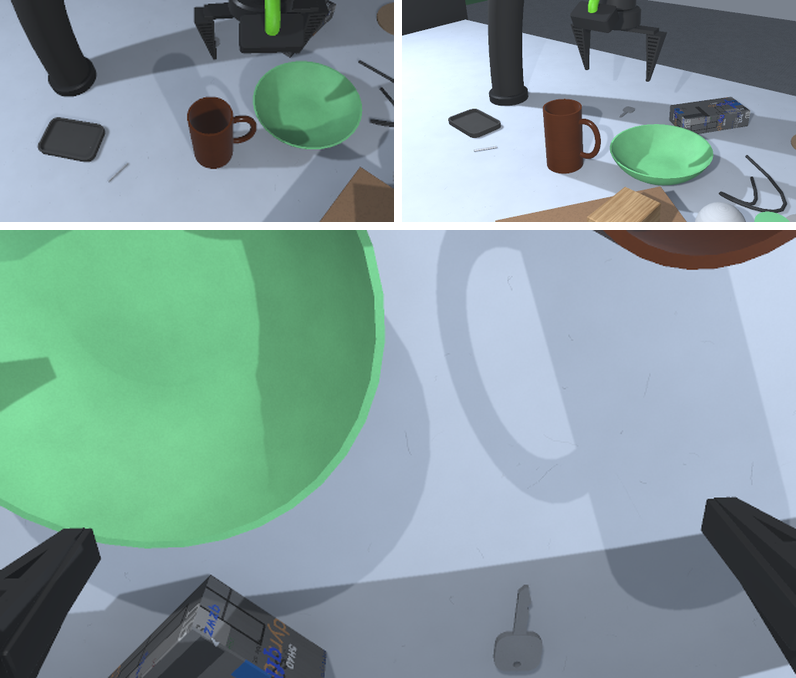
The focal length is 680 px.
Which is further off, the key near [519, 641] or the bowl near [180, 376]? Answer in JSON.
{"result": "key"}

Can you tell how far point [318, 402] is from the camera? (in meters) Answer in JSON.
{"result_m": 0.253}

Which sits further from the lens, point [477, 304] or point [588, 520]? Answer in JSON.
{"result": "point [588, 520]"}

What depth does the camera see point [244, 302] at? (in meters) Answer in JSON.
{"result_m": 0.255}

